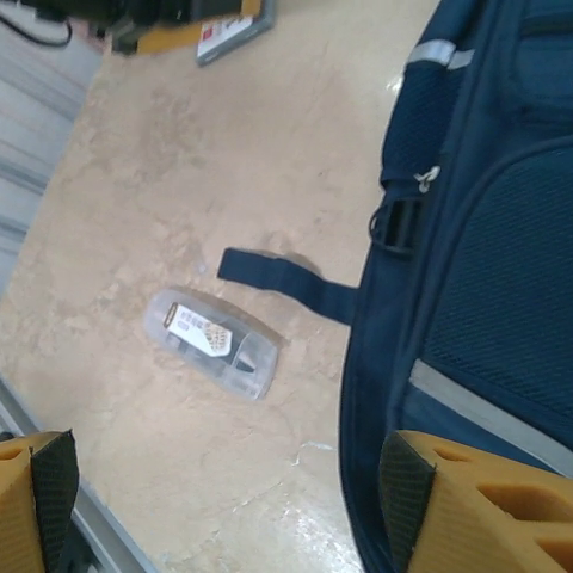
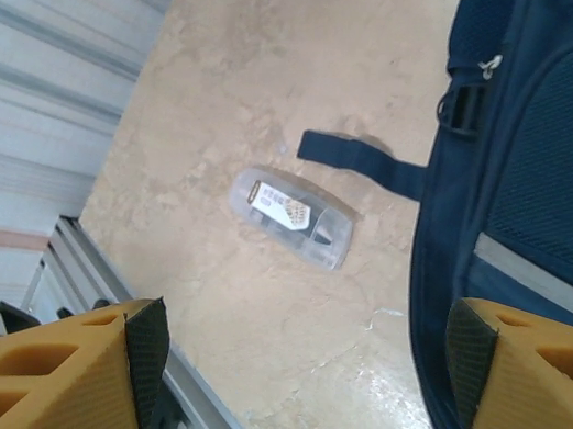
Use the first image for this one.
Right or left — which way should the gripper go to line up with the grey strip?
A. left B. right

B

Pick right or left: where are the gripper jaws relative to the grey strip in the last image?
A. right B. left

B

